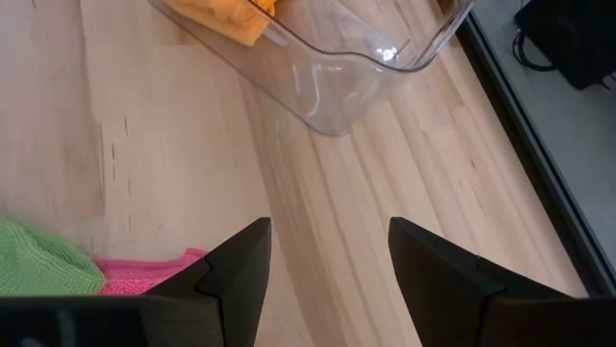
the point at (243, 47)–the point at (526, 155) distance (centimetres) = 31
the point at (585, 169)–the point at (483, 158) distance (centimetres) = 186
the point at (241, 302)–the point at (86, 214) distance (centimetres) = 19
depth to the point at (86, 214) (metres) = 0.21
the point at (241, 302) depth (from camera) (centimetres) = 7
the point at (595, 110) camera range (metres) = 1.86
